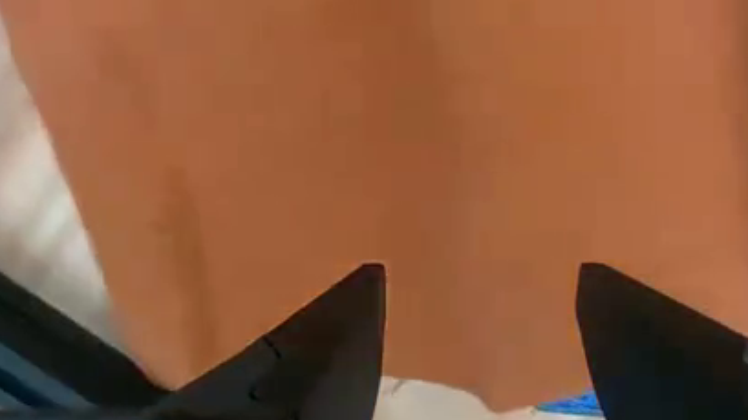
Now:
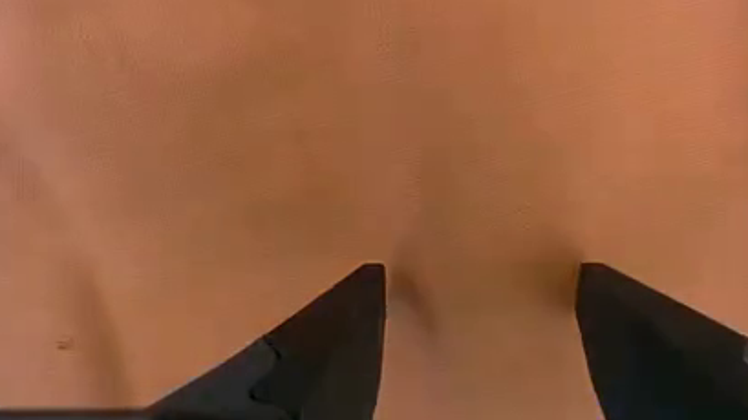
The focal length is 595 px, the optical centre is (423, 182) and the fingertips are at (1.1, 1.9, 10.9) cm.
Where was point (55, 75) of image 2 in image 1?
[174, 13]
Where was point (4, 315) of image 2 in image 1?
[113, 205]
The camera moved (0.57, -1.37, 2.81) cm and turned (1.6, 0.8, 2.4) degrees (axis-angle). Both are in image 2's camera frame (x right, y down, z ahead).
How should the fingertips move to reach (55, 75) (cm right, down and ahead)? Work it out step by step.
Same point in image 1: (174, 13)
Lens distortion: small
Corrected for the turn = (174, 13) rotated by (-1.6, -0.8, -2.4) degrees = (160, 41)
Parallax in x = 160 − 55 = 105 px
Pixels from centre = 160 − 423 = -263 px
Depth = (focal length × move right − pixels from centre × move ahead) ÷ parallax = (595 × 0.57 − (-263) × 2.81) ÷ 105 = (339.15 − (-739.03)) ÷ 105 = 1078.18 ÷ 105 = 10.3 cm
Right of the camera = (x − centre x) × depth ÷ focal length = (55 − 423) × 10.3 ÷ 595 = -6.4 cm
Down from the camera = (y − centre y) × depth ÷ focal length = (75 − 182) × 10.3 ÷ 595 = -1.9 cm
Offset = (right, down, depth) − fingertips = (-6.4, -1.9, 10.3) − (1.1, 1.9, 10.9) = (-7.5, -3.8, -0.6) cm
Between the fingers? no
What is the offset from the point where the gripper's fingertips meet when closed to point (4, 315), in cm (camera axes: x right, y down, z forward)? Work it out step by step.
Same point in image 1: (113, 205)
Lens distortion: small
Corrected for the turn = (113, 205) rotated by (-1.6, -0.8, -2.4) degrees = (103, 235)
Parallax in x = 103 − 4 = 99 px
Pixels from centre = 103 − 423 = -320 px
Depth = (focal length × move right − pixels from centre × move ahead) ÷ parallax = (595 × 0.57 − (-320) × 2.81) ÷ 99 = (339.15 − (-899.2)) ÷ 99 = 1238.35 ÷ 99 = 12.5 cm
Right of the camera = (x − centre x) × depth ÷ focal length = (4 − 423) × 12.5 ÷ 595 = -8.8 cm
Down from the camera = (y − centre y) × depth ÷ focal length = (315 − 182) × 12.5 ÷ 595 = 2.8 cm
Offset = (right, down, depth) − fingertips = (-8.8, 2.8, 12.5) − (1.1, 1.9, 10.9) = (-9.9, 0.9, 1.6) cm
Between the fingers? no
